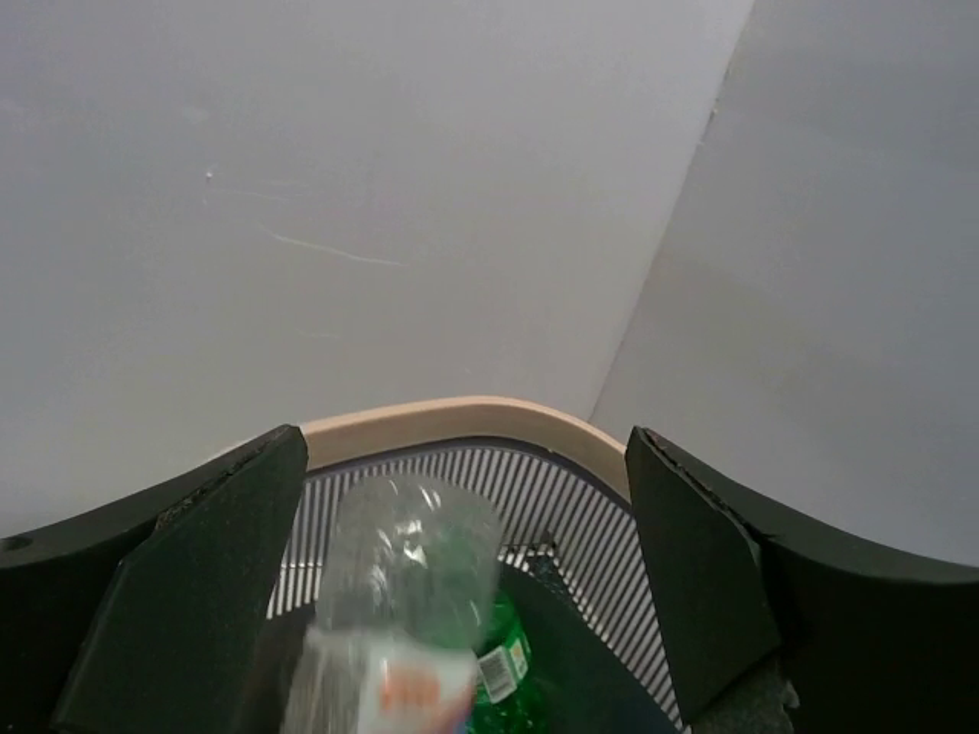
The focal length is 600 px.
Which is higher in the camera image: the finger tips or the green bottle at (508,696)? In the camera image, the finger tips appear higher than the green bottle at (508,696).
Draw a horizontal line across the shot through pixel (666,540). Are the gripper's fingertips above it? Yes.
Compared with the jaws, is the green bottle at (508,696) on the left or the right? Right, I think.
